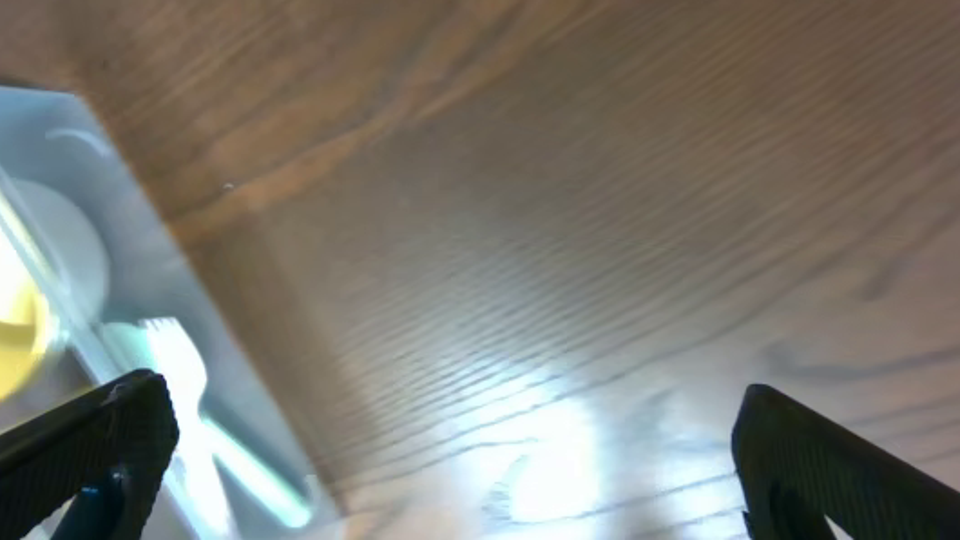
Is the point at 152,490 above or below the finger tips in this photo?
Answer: below
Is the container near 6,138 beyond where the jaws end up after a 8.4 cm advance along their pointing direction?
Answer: yep
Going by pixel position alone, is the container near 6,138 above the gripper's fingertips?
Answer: yep
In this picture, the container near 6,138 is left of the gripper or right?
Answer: left
